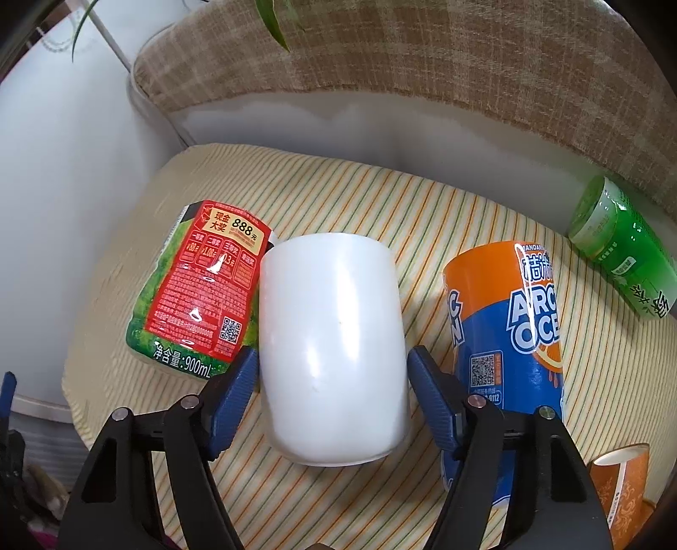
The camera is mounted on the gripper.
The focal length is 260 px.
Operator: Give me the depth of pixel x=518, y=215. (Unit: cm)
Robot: 16.6
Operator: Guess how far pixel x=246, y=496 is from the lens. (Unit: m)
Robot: 0.132
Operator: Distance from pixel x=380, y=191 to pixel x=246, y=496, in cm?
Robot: 26.0
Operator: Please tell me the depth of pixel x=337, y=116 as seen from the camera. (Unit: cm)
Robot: 21.9
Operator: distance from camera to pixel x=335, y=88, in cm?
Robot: 18.5
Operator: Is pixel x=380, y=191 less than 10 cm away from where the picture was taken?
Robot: no
